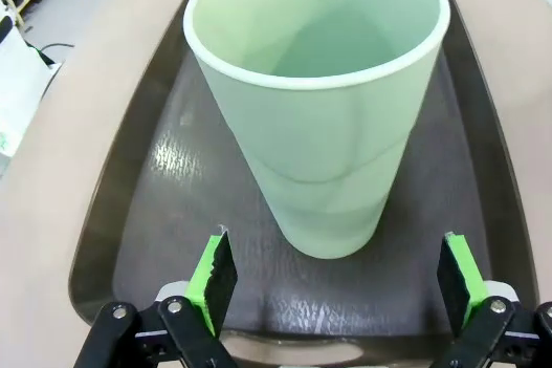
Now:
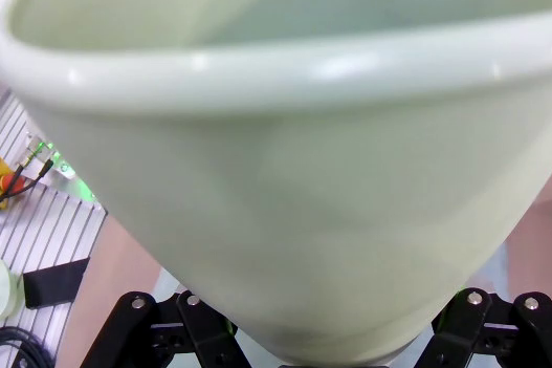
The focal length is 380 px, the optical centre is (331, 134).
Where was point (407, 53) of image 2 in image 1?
moved
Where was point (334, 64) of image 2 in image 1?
moved
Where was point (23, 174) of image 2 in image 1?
out of view
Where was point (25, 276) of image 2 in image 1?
out of view
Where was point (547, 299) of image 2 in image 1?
on the gripper
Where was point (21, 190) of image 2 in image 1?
out of view
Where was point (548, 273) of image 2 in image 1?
out of view
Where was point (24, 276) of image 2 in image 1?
out of view
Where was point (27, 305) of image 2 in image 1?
out of view
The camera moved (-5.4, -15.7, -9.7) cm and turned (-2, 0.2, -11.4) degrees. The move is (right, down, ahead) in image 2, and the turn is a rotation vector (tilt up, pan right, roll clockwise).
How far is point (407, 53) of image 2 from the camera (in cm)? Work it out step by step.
Same point in image 1: it moved, so can't triangulate
Depth ≈ 3.2 cm
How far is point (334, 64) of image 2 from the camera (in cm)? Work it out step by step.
Same point in image 1: it moved, so can't triangulate
Depth ≈ 3.2 cm
